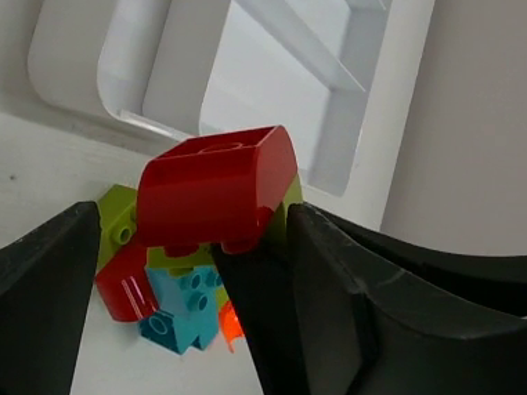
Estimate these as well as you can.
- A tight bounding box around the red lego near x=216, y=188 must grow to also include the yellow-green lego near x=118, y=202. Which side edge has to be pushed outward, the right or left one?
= left
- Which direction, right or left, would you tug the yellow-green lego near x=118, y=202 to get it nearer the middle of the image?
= right
